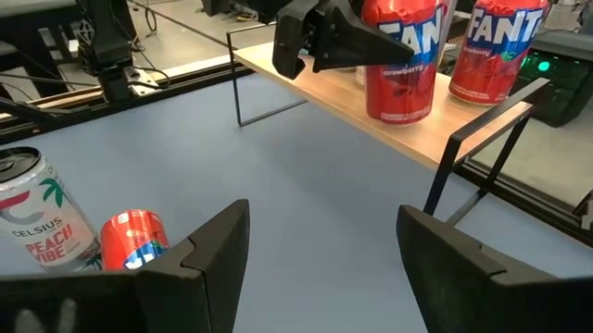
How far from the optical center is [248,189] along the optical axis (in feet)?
1.506

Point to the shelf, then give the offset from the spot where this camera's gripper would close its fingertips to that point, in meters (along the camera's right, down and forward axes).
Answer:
[407,134], offset (0.100, -0.054, 0.199)

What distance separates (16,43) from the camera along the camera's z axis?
78.8 cm

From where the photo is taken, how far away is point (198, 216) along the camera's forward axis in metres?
0.415

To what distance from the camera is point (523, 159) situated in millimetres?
1856

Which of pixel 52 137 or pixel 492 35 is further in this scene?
pixel 52 137

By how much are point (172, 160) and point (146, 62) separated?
301.9cm

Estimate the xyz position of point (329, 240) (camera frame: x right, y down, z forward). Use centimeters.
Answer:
(3.7, 9.2, 38.2)

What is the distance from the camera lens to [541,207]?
414 mm

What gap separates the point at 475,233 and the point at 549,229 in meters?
0.106

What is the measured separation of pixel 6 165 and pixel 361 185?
407 millimetres

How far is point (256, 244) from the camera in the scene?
1.239ft

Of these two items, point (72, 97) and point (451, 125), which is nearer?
point (451, 125)

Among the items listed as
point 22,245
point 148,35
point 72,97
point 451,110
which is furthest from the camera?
point 148,35

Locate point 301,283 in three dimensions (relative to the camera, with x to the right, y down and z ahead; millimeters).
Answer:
(2, 129, 336)

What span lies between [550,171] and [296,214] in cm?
201.1

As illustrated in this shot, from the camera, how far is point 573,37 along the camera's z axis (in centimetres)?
204.5

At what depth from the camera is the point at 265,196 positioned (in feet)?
1.469
